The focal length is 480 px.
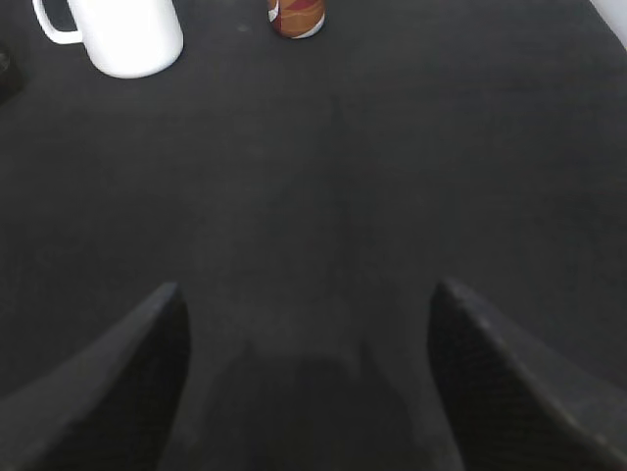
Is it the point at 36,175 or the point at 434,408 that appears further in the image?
the point at 36,175

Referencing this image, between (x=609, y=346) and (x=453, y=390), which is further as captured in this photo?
(x=609, y=346)

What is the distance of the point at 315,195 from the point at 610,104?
24.6cm

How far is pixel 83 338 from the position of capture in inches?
11.64

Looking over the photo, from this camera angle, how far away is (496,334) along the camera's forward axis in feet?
0.288

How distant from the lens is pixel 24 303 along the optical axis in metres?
0.313

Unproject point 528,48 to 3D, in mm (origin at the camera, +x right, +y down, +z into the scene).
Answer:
(189, -150, 431)

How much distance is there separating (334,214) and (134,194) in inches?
5.95

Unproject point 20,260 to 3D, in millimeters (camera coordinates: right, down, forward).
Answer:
(-203, 29, 333)

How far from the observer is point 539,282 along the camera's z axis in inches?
11.68

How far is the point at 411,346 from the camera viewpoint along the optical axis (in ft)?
0.913

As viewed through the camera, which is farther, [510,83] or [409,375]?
[510,83]

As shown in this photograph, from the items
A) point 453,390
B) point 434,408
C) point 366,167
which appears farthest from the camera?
point 366,167

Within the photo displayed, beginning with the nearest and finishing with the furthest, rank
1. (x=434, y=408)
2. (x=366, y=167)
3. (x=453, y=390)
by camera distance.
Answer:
(x=453, y=390), (x=434, y=408), (x=366, y=167)

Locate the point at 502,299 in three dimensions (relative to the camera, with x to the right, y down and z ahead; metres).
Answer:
(0.112, 0.049, 0.291)

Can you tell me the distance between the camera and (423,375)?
0.268m

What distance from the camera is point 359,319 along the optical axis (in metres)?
0.290

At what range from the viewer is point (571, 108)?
38.2 centimetres

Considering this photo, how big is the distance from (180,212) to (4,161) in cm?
16.4

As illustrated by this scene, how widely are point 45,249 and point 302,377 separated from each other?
0.203 metres

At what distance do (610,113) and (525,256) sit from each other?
158 millimetres

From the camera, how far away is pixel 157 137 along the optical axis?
0.395 m

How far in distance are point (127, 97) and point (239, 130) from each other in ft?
0.375
